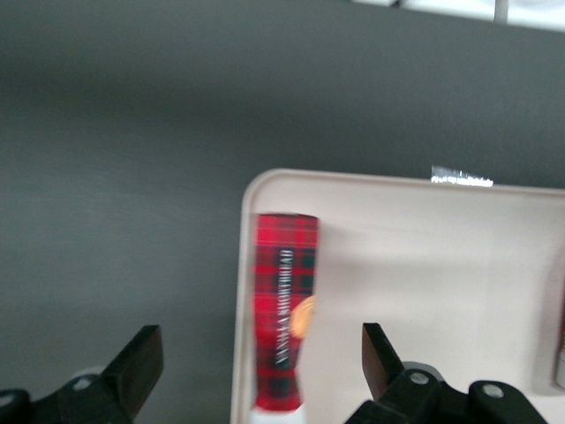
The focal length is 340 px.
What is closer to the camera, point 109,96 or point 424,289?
point 109,96

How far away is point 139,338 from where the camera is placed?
0.431 feet

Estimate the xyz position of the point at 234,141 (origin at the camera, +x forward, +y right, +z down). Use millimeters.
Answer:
(314, -46, -69)

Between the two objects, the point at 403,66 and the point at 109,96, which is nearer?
the point at 109,96

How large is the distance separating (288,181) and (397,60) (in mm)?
161

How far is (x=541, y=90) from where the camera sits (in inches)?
13.65

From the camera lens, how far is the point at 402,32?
33.1 cm

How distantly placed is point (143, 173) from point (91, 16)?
14.5 cm

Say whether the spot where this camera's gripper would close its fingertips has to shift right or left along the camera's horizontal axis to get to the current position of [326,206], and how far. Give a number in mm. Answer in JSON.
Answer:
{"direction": "right", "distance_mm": 51}

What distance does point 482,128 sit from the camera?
13.39 inches

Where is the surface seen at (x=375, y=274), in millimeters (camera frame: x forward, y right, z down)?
(326, 86, 55)

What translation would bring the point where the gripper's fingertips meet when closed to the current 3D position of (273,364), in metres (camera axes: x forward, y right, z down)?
(0.042, 0.005, 0.036)

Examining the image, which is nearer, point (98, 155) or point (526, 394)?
point (98, 155)

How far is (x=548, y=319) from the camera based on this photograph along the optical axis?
34.3cm

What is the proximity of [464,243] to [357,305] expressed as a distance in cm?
12.3

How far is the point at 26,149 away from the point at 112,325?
170 millimetres

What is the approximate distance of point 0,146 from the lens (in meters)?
0.291

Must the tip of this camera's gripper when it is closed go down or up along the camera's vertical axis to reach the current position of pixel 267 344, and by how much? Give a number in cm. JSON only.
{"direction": "down", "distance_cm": 2.5}

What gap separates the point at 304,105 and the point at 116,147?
174 millimetres

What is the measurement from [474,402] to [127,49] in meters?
0.348

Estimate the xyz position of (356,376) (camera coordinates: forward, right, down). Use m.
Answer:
(0.323, 0.068, 0.152)

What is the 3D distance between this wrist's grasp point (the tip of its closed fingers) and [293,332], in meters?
0.050

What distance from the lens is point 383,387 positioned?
0.370 ft

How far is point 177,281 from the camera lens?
308 mm

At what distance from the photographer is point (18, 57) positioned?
293 mm
